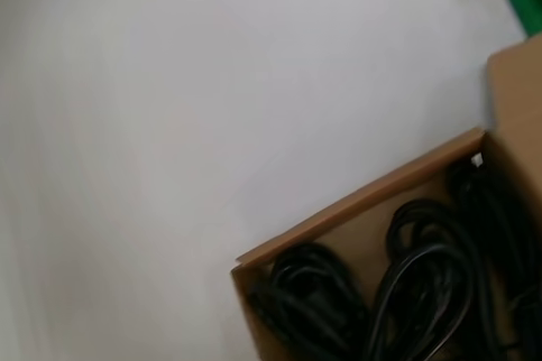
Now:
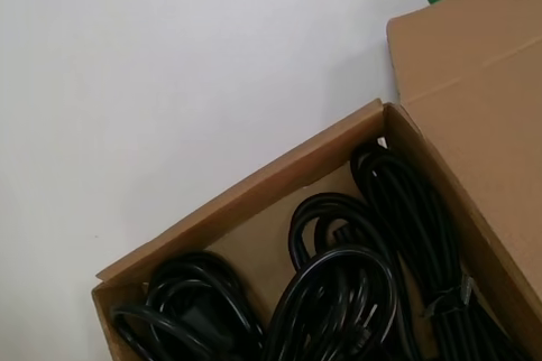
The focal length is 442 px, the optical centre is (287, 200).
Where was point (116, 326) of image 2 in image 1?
[250, 302]
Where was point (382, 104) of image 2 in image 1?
[480, 132]
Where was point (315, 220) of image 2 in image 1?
[413, 222]
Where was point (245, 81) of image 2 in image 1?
[352, 98]
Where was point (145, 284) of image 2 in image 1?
[269, 267]
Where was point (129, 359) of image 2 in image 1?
[259, 327]
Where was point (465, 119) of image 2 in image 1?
out of view
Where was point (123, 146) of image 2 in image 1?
[246, 150]
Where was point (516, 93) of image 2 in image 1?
out of view
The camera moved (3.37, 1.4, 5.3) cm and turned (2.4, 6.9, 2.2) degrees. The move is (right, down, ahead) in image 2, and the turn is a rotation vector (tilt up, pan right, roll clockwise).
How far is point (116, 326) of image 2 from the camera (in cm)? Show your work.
In image 1: (250, 302)
Lens distortion: small
With the camera's turn undone = (250, 302) rotated by (-2.4, -6.9, -2.2) degrees = (199, 326)
Shift in x = 199 - 116 = 83 px
Pixels from centre = 199 - 287 = -88 px
Depth = (focal length × move right - pixels from centre × move ahead) / shift = (442 × 3.37 - (-88) × 5.3) / 83 = (1489.54 - (-466.4)) / 83 = 1955.94 / 83 = 23.6 cm
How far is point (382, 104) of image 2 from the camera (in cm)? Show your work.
In image 1: (480, 132)
Lens distortion: small
With the camera's turn undone = (480, 132) rotated by (-2.4, -6.9, -2.2) degrees = (416, 147)
Shift in y = 147 - 104 = 43 px
Pixels from centre = 147 - 200 = -53 px
Depth = (focal length × move down - pixels from centre × move ahead) / shift = (442 × 1.4 - (-53) × 5.3) / 43 = (618.8 - (-280.9)) / 43 = 899.7 / 43 = 20.9 cm
